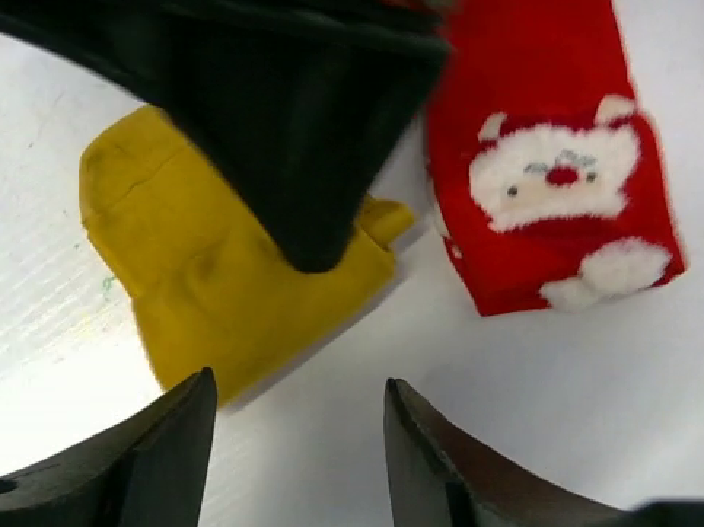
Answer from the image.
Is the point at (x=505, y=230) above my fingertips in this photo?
yep
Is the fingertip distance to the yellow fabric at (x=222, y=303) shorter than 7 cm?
yep
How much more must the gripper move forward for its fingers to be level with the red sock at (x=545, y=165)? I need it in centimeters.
9.4 cm
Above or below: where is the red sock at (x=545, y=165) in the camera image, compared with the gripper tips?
above
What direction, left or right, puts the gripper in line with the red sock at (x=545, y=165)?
right
